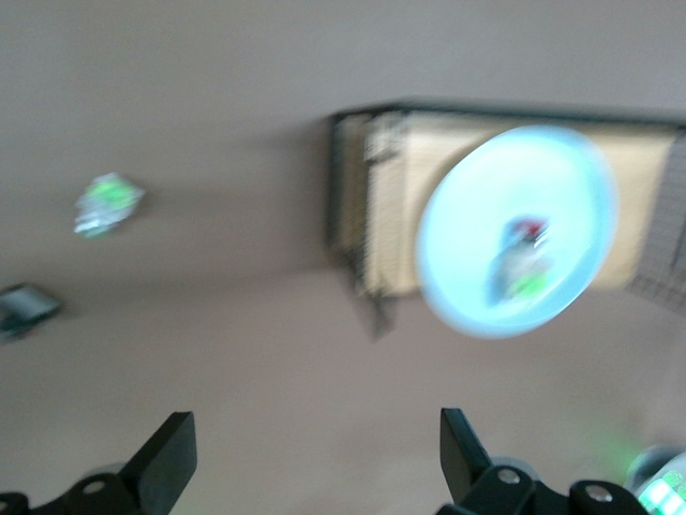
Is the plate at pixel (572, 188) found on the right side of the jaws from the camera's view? Yes.
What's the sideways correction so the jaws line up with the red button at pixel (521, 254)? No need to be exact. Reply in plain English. Estimate: 168 millimetres right.
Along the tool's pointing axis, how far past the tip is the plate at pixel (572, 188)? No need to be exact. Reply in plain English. 213 millimetres in the pointing direction.
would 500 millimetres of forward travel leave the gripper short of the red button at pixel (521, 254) No.
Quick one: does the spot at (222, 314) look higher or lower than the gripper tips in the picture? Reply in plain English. The spot at (222, 314) is higher in the picture.
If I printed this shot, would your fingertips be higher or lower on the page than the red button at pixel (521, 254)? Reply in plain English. The fingertips are lower in the shot.
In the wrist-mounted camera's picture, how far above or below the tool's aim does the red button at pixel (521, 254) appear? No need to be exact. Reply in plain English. Offset is 50 millimetres up.
